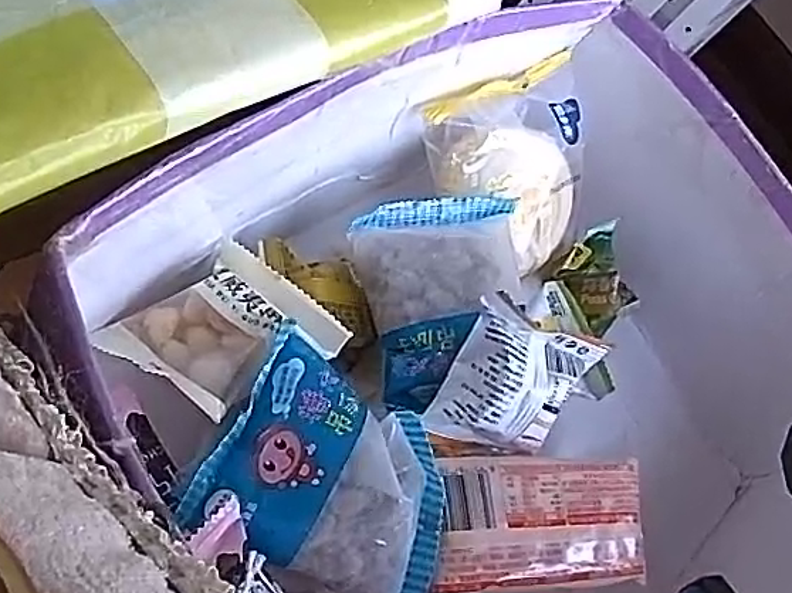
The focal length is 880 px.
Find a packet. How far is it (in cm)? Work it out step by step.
Pixel: (335, 488)
Edges: (226, 422), (442, 517)
Apparent span = sqrt((442 - 226)^2 + (517 - 422)^2) = 236 px
Actual span ≈ 8.2 cm
Depth = focal length * actual span / apparent span = 880 * 8.2 / 236 = 30.6 cm
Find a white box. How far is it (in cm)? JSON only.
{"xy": [744, 334], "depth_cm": 39.8}
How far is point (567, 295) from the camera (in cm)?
38.4
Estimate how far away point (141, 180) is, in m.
0.216
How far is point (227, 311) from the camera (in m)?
0.300
